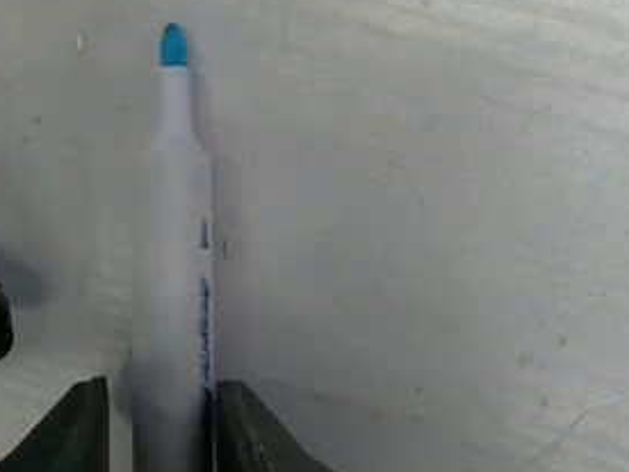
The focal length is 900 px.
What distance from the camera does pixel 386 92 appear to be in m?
0.141

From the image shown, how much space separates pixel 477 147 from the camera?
141 millimetres

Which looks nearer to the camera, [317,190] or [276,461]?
[276,461]

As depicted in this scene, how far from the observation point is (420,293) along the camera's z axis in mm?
145

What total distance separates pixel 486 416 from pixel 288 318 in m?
0.034

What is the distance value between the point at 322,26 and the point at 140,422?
0.227ft

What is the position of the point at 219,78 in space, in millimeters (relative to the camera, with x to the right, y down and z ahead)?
(-15, -25, 144)

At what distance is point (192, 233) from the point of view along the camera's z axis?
5.53 inches

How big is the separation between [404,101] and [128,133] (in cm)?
4.5

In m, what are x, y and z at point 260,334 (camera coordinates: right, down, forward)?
(-0.009, 0.016, 0.148)

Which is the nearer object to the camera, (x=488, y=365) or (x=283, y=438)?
(x=283, y=438)

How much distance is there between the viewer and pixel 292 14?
14.1cm

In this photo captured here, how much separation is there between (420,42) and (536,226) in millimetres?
33

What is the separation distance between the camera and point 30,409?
6.11 inches

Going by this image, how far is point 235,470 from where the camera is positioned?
0.386ft

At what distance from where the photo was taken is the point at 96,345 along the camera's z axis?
15.2cm

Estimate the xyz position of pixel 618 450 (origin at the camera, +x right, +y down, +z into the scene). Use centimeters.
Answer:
(4.6, 3.3, 14.4)

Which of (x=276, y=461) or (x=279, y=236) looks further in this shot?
(x=279, y=236)

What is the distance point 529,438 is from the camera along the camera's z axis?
0.146 meters

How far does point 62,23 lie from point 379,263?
6.5 cm

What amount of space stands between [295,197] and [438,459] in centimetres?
4.8
